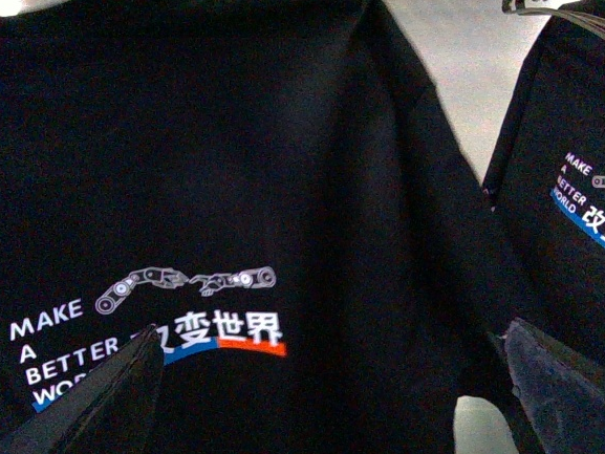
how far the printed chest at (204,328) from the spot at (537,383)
10.3 inches.

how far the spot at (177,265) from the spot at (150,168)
3.0 inches.

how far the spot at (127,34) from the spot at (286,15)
3.6 inches.

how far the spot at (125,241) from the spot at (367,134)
7.3 inches.

